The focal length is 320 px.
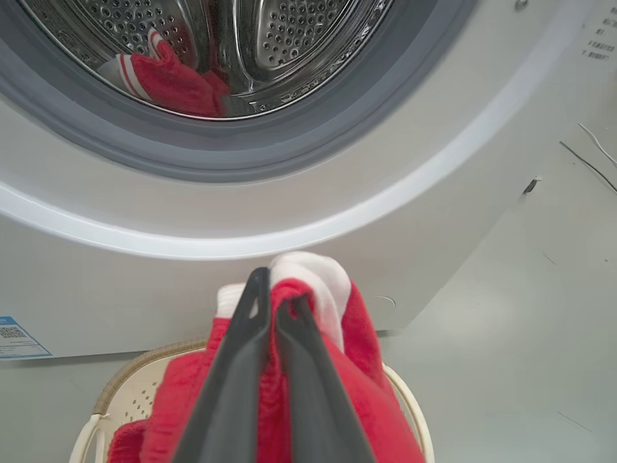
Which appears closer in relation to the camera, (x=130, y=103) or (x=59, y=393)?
(x=130, y=103)

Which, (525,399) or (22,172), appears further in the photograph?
(525,399)

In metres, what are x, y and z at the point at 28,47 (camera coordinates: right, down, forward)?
(-0.171, -0.113, 0.167)

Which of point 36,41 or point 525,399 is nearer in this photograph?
point 36,41

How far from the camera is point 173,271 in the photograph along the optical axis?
276 mm

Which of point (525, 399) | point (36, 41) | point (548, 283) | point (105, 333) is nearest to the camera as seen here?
point (36, 41)

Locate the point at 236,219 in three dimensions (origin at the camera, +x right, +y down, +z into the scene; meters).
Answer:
(-0.063, -0.009, 0.268)

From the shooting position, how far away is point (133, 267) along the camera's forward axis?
0.260m

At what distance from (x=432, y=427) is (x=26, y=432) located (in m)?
0.502

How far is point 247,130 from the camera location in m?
0.249

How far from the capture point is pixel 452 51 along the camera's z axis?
0.197m

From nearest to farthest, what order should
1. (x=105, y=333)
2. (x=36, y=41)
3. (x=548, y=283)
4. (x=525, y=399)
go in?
(x=36, y=41)
(x=105, y=333)
(x=525, y=399)
(x=548, y=283)

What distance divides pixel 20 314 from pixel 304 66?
360 millimetres

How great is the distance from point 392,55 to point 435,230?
0.168 meters

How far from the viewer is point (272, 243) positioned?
28.6cm

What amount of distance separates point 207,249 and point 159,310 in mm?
107

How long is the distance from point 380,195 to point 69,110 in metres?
0.237

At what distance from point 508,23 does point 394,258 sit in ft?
0.695

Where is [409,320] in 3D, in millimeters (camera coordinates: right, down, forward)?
(146, 131, 472)

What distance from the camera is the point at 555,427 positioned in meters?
0.461

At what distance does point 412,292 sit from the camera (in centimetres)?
40.4

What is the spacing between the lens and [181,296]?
308 millimetres

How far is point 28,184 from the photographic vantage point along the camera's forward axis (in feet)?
0.651
